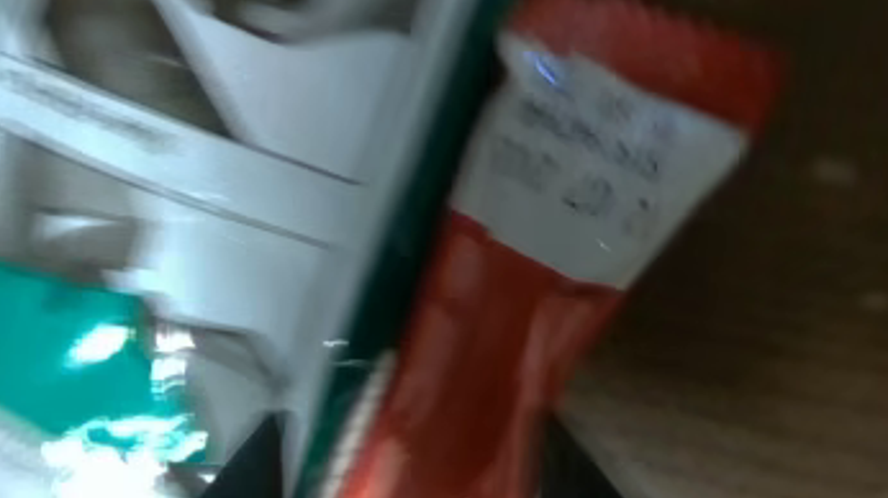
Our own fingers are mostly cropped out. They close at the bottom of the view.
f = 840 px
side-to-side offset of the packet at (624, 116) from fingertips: 27 mm right.
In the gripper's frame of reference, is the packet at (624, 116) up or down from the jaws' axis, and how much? 36 mm up.
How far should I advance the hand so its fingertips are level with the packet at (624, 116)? 24 mm.
